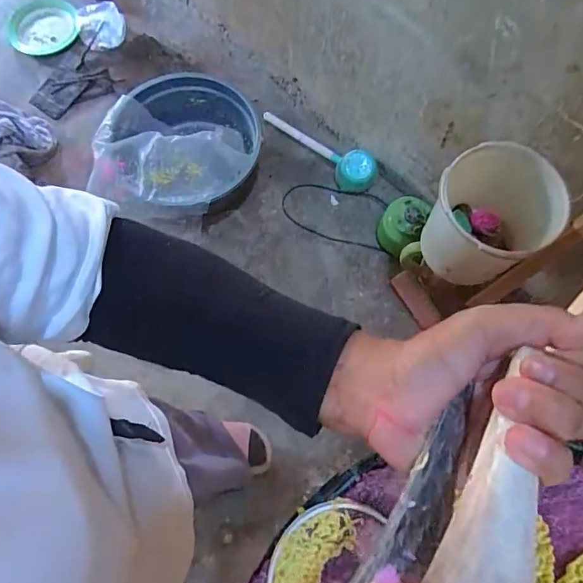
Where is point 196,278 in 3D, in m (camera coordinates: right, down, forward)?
(-0.061, -0.008, 0.307)

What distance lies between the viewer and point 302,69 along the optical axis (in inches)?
53.13

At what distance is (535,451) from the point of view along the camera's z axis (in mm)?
195

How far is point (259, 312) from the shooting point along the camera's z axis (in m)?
0.296

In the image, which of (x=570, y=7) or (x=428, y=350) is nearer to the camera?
(x=428, y=350)

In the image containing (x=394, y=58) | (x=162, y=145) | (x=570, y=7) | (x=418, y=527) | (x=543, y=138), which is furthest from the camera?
(x=162, y=145)

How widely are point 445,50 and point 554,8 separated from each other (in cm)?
23.8

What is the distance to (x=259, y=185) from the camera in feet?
4.594

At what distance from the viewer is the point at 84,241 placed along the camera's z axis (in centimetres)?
27.3

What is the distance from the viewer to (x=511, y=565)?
0.602 feet

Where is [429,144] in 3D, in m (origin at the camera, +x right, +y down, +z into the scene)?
(0.348, -0.373, 1.185)

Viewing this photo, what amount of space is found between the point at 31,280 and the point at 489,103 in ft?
3.124

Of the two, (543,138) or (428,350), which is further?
(543,138)

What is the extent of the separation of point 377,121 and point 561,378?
118.8 centimetres

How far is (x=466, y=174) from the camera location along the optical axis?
96.2cm

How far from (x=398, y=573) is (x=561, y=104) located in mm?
939

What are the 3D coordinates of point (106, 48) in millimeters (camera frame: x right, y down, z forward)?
(-599, -785, 1493)

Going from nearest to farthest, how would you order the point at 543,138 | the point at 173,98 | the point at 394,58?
1. the point at 543,138
2. the point at 394,58
3. the point at 173,98

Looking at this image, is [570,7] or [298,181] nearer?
[570,7]

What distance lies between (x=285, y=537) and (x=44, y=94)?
158.8cm

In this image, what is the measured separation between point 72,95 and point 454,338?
5.110 ft

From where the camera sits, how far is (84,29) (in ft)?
4.973

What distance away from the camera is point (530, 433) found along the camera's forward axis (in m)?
0.199
